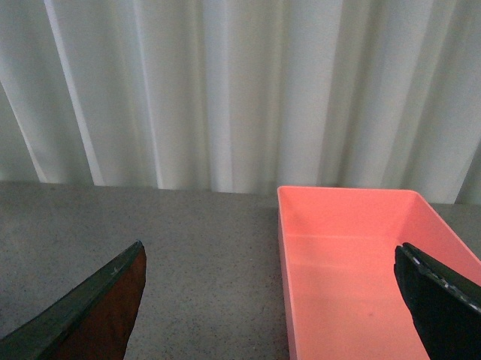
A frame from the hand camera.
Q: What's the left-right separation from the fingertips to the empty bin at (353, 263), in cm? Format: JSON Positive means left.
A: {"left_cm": -17.8}
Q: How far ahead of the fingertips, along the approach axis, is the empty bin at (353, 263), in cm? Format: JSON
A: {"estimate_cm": 28.5}
